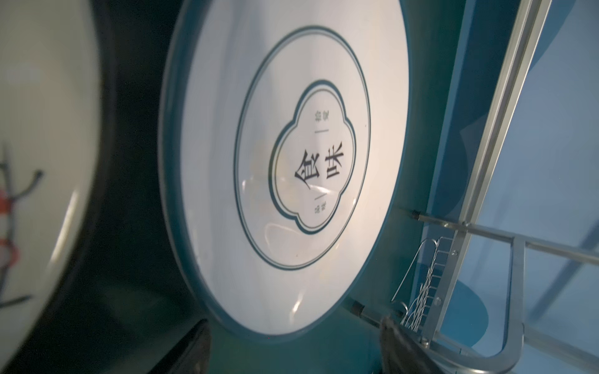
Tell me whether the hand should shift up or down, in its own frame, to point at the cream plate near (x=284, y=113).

up

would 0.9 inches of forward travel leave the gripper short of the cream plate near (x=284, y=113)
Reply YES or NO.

YES

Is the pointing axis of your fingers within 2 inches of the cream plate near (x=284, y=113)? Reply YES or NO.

NO

